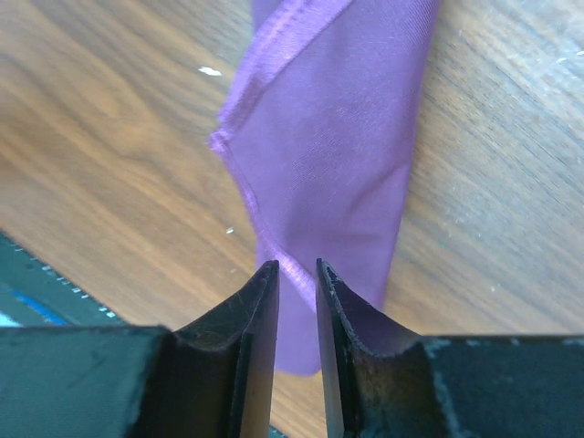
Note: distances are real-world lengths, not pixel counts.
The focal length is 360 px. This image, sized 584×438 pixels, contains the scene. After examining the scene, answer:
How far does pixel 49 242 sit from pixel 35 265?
0.124 ft

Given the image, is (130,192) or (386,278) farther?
(130,192)

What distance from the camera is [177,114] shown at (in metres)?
0.184

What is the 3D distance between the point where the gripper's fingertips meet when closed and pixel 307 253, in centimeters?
2.5

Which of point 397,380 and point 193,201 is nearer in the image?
point 397,380

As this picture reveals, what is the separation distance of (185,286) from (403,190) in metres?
0.165

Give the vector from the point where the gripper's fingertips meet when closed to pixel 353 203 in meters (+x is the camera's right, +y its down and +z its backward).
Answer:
(0.026, -0.028, -0.014)

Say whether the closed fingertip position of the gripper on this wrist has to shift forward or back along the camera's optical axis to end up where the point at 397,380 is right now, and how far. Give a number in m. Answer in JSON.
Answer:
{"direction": "back", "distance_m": 0.102}

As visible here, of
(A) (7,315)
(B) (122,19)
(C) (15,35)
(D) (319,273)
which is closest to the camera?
(D) (319,273)

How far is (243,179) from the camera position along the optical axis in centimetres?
17.6

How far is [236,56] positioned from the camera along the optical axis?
160mm

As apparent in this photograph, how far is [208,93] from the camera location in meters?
0.173

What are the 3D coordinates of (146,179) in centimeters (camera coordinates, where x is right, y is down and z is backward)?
(-9.1, -2.7, -21.2)

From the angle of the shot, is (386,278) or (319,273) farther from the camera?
(386,278)

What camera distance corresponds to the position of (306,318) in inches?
7.55

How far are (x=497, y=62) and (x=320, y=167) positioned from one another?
0.254ft

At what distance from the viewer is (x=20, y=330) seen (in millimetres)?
34

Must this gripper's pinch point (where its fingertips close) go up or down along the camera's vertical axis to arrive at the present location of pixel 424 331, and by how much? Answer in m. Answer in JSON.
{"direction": "down", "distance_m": 0.044}

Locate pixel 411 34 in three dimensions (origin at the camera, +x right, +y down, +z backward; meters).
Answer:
(0.041, -0.070, -0.131)

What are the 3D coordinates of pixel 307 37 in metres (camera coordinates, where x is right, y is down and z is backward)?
(0.003, -0.072, -0.137)

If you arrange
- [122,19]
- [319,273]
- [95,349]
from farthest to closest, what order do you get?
[122,19] → [319,273] → [95,349]

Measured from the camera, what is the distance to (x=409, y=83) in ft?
0.453

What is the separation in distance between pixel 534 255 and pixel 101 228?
0.260 meters

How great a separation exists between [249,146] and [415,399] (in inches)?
5.61

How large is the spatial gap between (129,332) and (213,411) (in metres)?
0.031

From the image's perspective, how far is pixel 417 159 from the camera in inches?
6.26

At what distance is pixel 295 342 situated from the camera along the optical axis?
0.200m
